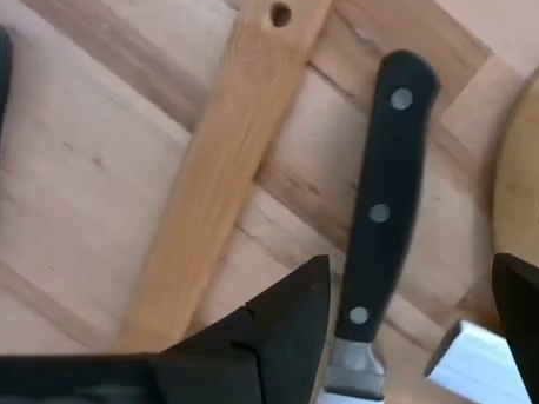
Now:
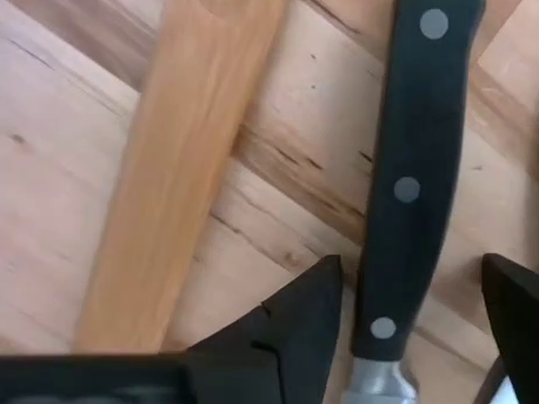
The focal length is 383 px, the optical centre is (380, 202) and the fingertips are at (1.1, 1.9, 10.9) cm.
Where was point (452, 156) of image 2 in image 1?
[414, 191]
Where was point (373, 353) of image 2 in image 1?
[351, 335]
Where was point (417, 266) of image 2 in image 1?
[385, 271]
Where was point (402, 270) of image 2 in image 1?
[373, 271]
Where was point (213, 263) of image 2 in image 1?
[232, 262]
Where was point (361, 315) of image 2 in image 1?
[343, 304]
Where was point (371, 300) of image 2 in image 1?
[350, 294]
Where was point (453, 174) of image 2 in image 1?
[414, 205]
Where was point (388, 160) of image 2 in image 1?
[367, 191]
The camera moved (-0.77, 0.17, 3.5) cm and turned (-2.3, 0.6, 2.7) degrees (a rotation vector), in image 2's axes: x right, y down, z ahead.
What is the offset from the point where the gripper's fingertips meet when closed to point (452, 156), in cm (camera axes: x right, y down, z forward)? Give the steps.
Same point in image 1: (414, 191)
Lens distortion: small
Without the rotation = (414, 191) rotated by (2.3, -0.6, -2.7) degrees = (409, 174)
Disparity in x = 409 − 452 = -43 px
Pixels from centre = 409 − 380 = 29 px
Depth = (focal length × move right − pixels from centre × move ahead) / disparity = (383 × (-0.77) − 29 × 3.5) / (-43) = (-294.91 − 101.5) / (-43) = -396.41 / (-43) = 9.2 cm
Right of the camera = (x − centre x) × depth / focal length = (452 − 380) × 9.2 / 383 = 1.7 cm
Down from the camera = (y − centre y) × depth / focal length = (156 − 202) × 9.2 / 383 = -1.1 cm
Offset = (right, down, depth) − fingertips = (1.7, -1.1, 9.2) − (1.1, 1.9, 10.9) = (0.6, -3.0, -1.7) cm
Between the fingers? no
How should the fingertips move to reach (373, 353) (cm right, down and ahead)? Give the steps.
Same point in image 1: (351, 335)
Lens distortion: small
Without the rotation = (351, 335) rotated by (2.3, -0.6, -2.7) degrees = (353, 319)
Disparity in y = 319 − 353 = -34 px
Pixels from centre = 319 − 202 = 117 px
Depth = (focal length × move down − pixels from centre × move ahead) / disparity = (383 × 0.17 − 117 × 3.5) / (-34) = (65.11 − 409.5) / (-34) = -344.39 / (-34) = 10.1 cm
Right of the camera = (x − centre x) × depth / focal length = (373 − 380) × 10.1 / 383 = -0.2 cm
Down from the camera = (y − centre y) × depth / focal length = (353 − 202) × 10.1 / 383 = 4.0 cm
Offset = (right, down, depth) − fingertips = (-0.2, 4.0, 10.1) − (1.1, 1.9, 10.9) = (-1.3, 2.1, -0.8) cm
Between the fingers? maybe
